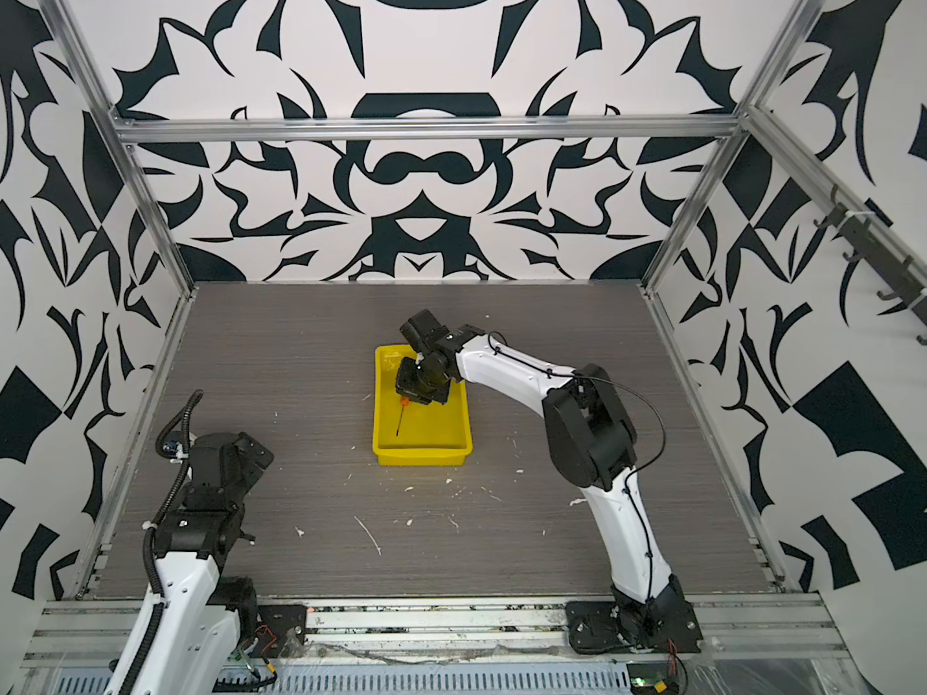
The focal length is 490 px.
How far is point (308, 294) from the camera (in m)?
1.250
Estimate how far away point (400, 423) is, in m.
0.949
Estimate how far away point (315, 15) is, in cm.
81.6
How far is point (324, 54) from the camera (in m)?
0.865
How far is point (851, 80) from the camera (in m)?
0.732
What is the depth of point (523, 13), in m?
0.818
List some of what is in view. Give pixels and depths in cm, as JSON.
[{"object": "aluminium front rail", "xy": [742, 629], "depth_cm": 77.2}, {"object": "black corrugated cable", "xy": [155, 584], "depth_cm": 51.8}, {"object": "white slotted cable duct", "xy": [532, 681], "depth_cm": 71.6}, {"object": "aluminium frame crossbar", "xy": [715, 128], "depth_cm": 96.5}]
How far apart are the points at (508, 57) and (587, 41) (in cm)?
13.4
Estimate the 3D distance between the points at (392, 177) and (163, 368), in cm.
67.8
